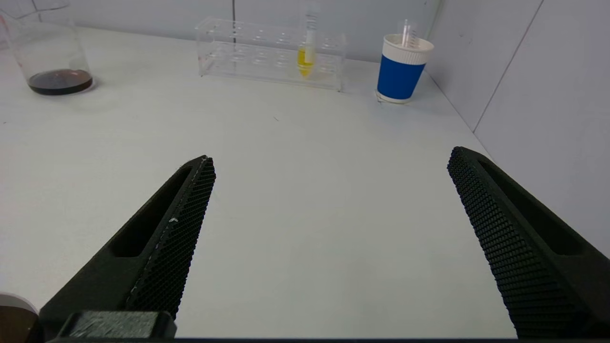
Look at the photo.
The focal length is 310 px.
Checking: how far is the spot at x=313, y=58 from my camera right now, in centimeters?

About 50.2 cm from the camera.

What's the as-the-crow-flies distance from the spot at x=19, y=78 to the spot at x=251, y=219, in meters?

Roughly 0.424 m.

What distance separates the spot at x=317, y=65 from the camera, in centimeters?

Roughly 52.1 cm.

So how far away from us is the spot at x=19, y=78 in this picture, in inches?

17.1 in or so.

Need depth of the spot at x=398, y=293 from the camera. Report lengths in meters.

It's about 0.240 m away.

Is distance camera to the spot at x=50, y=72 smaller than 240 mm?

no

